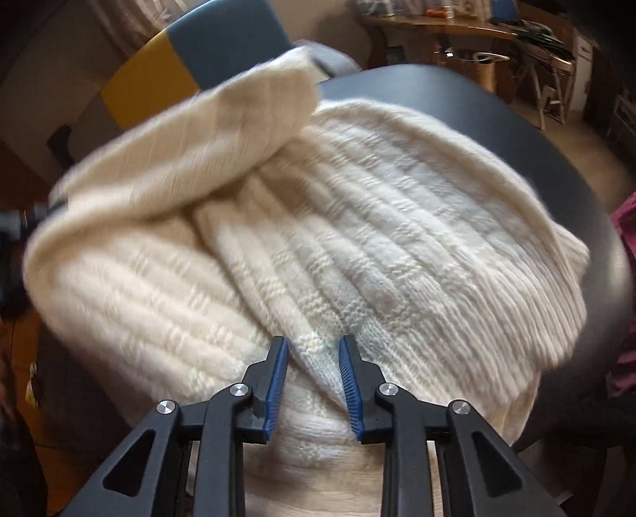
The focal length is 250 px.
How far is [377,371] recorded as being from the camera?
0.09 m

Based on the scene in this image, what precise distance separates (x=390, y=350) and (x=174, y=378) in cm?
10.3

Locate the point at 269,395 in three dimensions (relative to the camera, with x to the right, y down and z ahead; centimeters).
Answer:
(-1.6, 4.2, 7.6)

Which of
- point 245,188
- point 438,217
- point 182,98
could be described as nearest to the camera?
point 438,217

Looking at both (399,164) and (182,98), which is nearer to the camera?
(399,164)

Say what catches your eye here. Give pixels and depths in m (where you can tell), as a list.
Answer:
- metal stool (549, 92)
- cluttered wooden desk (438, 28)
- dark round table (477, 104)
- cream knit sweater (398, 219): 0.127 m

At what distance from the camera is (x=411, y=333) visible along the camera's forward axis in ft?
0.34

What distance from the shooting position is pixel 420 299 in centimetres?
10.6

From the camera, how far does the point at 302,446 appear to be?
93mm

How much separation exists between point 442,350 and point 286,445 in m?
0.08

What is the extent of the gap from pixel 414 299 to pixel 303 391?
68 millimetres

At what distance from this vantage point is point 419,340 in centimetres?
10.3

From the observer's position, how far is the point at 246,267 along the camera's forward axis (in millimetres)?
139

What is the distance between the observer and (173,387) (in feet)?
0.31

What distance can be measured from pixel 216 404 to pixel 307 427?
50mm

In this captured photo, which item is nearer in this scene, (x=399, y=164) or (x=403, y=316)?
(x=403, y=316)

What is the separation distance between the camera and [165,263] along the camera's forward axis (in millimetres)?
129

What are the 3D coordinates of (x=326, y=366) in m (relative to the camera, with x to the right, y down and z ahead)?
(0.005, 0.043, 0.109)
